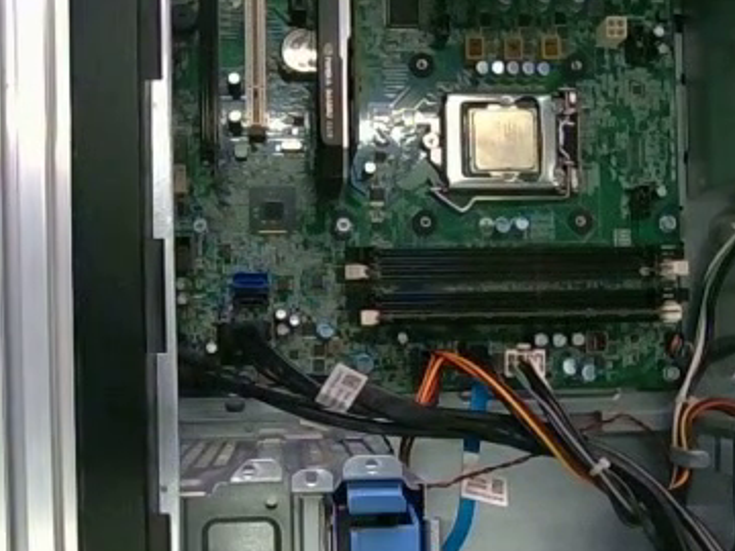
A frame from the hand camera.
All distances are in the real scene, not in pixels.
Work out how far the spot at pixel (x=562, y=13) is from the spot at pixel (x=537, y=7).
12 millimeters
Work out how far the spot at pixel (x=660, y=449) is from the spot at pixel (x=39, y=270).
316 millimeters
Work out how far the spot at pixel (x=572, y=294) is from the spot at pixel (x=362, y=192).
110 millimeters
